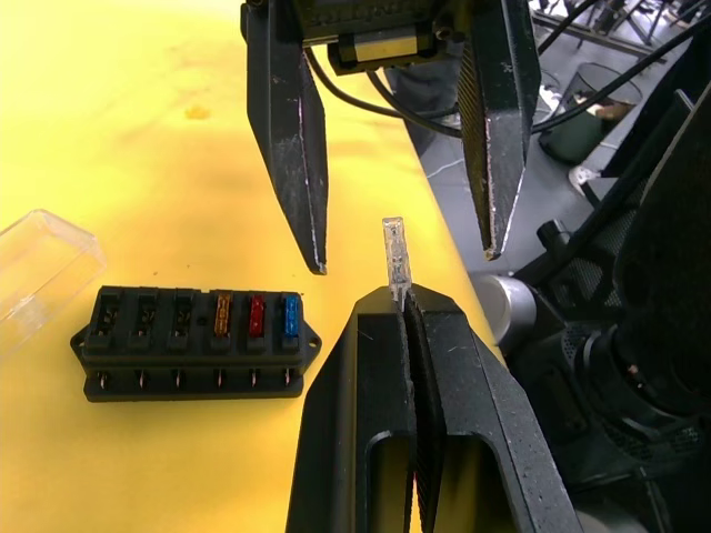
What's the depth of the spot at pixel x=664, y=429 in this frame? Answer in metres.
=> about 0.293 metres
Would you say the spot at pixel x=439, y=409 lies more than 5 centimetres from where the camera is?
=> yes
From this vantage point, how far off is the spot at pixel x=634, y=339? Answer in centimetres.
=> about 28.1 centimetres
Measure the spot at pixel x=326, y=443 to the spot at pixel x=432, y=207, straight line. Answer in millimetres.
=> about 250 millimetres
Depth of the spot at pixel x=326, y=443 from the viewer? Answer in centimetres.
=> about 6.2 centimetres
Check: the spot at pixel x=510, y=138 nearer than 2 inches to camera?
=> no
